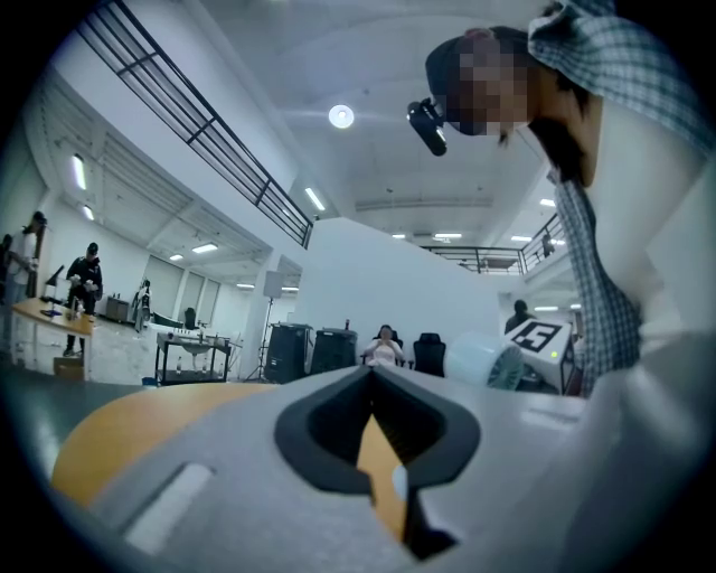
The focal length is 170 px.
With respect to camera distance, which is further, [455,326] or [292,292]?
[292,292]

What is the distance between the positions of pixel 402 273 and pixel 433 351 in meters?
1.36

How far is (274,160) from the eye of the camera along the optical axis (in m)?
2.62

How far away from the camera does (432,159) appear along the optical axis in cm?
348.6

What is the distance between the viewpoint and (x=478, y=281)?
247.4 centimetres

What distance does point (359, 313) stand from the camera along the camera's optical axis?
9.122 ft

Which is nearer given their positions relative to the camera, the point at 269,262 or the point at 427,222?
the point at 269,262

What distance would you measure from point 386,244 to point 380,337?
1689 mm

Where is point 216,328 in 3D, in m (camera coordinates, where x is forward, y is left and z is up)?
(4.263, 4.515, -1.389)

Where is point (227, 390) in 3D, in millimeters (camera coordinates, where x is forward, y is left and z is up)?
(501, 527, -421)

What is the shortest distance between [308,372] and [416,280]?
2277 mm

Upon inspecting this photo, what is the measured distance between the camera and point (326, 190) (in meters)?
4.18

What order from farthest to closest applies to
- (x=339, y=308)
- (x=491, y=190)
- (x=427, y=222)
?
(x=427, y=222) → (x=491, y=190) → (x=339, y=308)

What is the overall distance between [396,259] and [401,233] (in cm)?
426.9

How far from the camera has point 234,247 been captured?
3.17 metres

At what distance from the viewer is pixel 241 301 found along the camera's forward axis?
16.090 feet

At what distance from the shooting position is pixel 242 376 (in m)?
2.04
